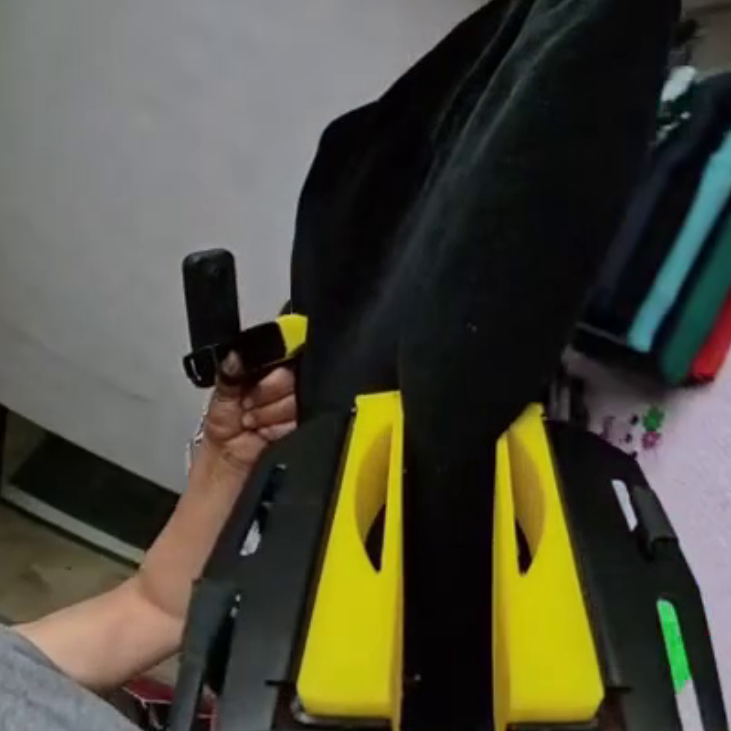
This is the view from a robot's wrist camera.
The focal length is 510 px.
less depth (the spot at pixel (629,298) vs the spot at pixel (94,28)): spot at pixel (629,298)
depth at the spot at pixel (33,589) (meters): 2.04
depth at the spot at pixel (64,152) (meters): 1.51
